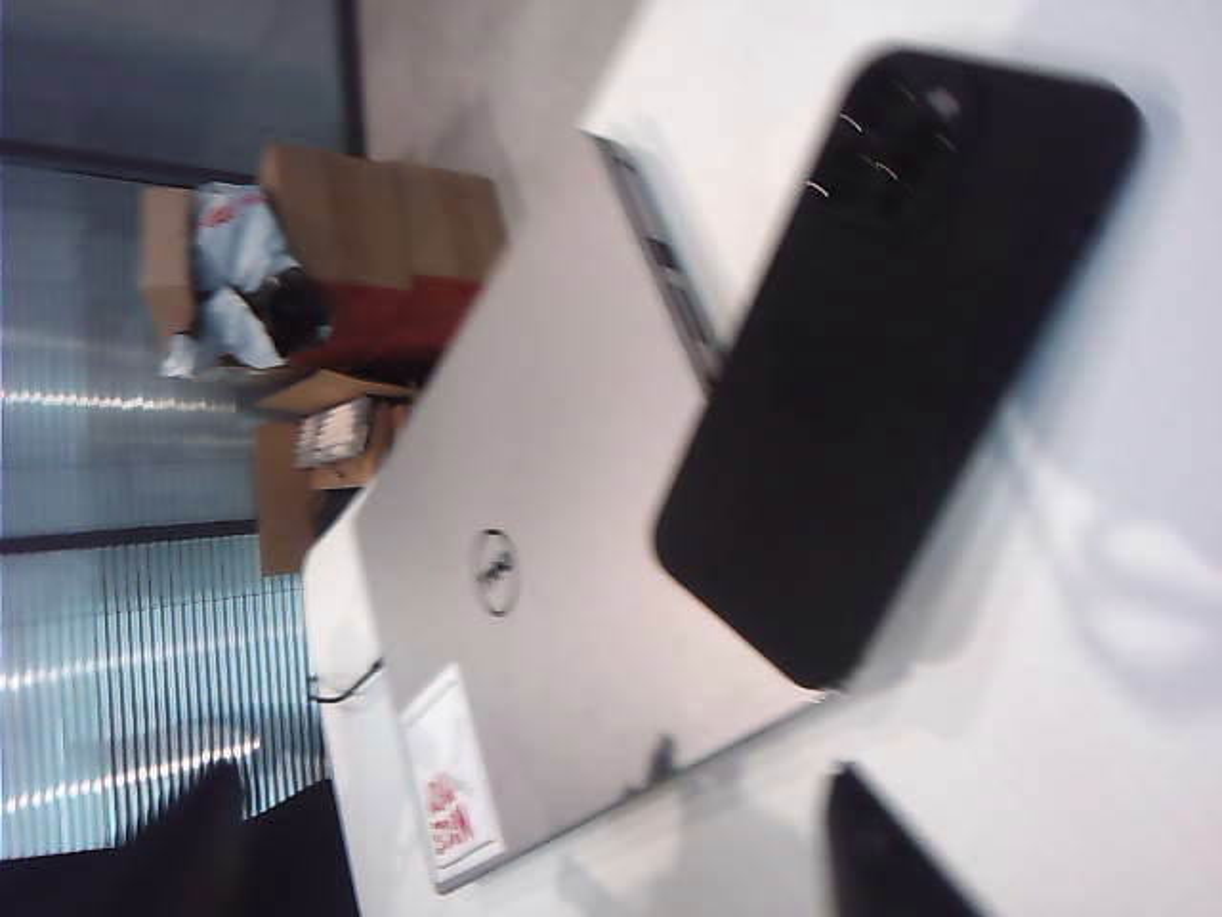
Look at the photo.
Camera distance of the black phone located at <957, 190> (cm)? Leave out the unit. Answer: 21.7
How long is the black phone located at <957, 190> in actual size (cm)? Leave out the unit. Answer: 16.0
